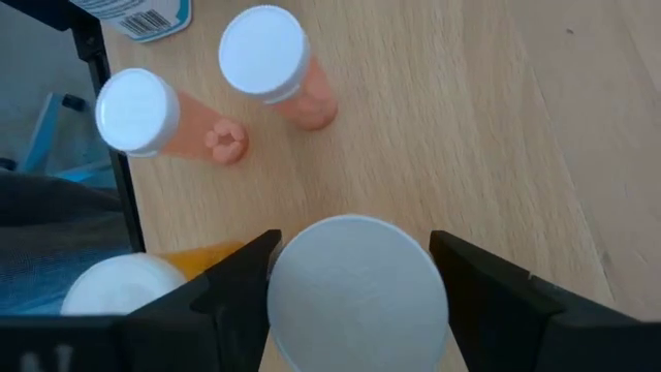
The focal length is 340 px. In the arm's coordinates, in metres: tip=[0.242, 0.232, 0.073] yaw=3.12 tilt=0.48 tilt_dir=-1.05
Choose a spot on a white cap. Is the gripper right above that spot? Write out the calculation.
White cap: pixel (355, 295)
Spot straight below the gripper: (360, 241)
Offset right in the picture ≈ 0.003 m
Offset up in the picture ≈ -0.010 m
Picture right, in the arm's axes = (cos(yaw), sin(yaw)) = (cos(3.12), sin(3.12)) = (-1.000, 0.022)
Picture up, in the arm's axes = (-sin(yaw), cos(yaw)) = (-0.022, -1.000)
Move = offset right × picture right + offset up × picture up = 0.003 × (-1.000, 0.022) + (-0.010) × (-0.022, -1.000) = (-0.003, 0.010) m
Target = tip + move = (0.242, 0.232) + (-0.003, 0.010) = (0.239, 0.242) m
Distance to move = √((-0.003)² + 0.010²) = 0.010 m
Lined up (within 0.02 m)? 0.010 < 0.02, so yes
